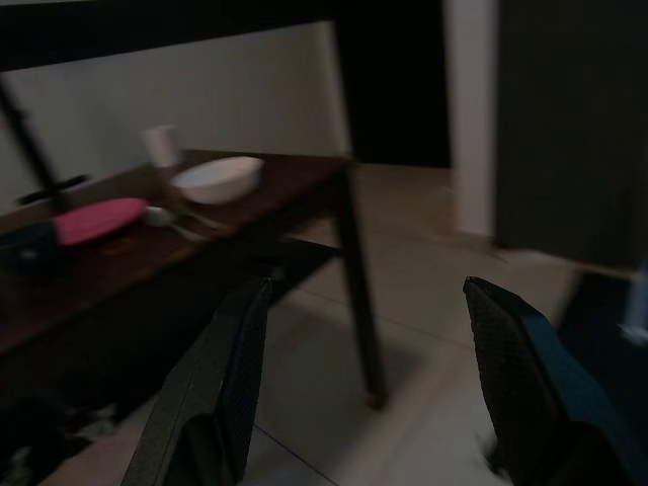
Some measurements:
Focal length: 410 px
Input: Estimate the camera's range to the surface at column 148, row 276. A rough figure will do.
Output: 53 centimetres
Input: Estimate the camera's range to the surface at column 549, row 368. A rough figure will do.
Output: 7 centimetres
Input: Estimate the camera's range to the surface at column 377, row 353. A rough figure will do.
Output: 101 centimetres
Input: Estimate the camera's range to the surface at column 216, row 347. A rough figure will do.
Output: 8 centimetres
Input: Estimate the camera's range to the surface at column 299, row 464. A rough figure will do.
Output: 98 centimetres
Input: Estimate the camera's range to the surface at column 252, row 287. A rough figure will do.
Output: 10 centimetres
